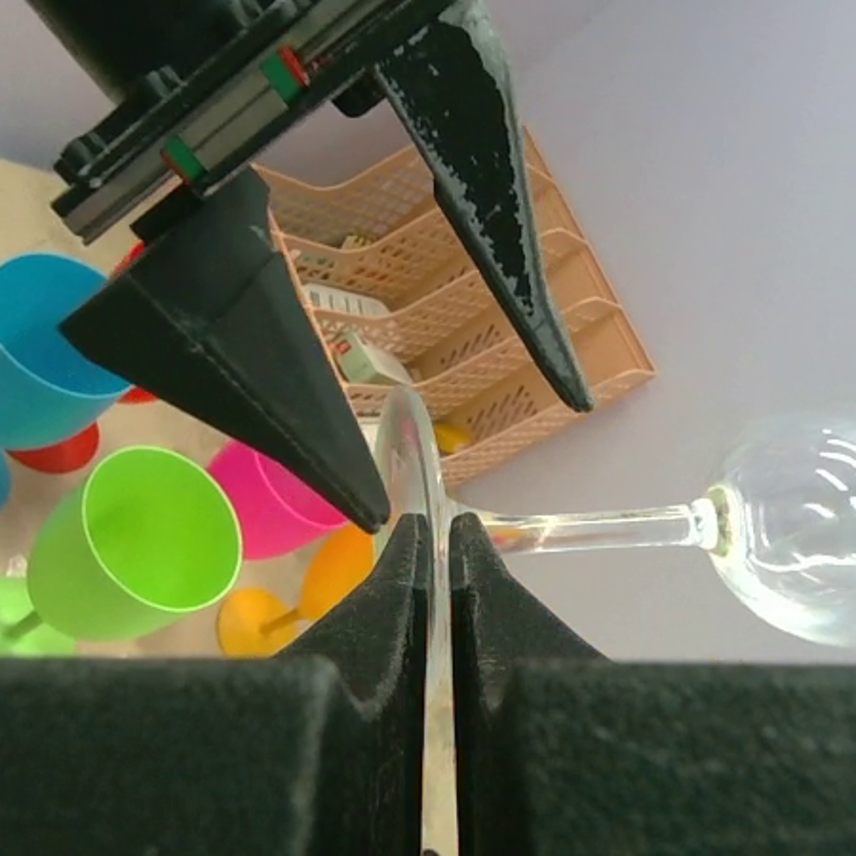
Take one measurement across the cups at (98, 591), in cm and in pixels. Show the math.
True size ≈ 6.7 cm
Endpoints: (41, 529), (140, 637)
Size in the image = √((140 - 41)² + (637 - 529)²) = 147 px
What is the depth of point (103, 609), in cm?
33.1
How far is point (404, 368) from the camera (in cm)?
91.4
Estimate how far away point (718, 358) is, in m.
0.747
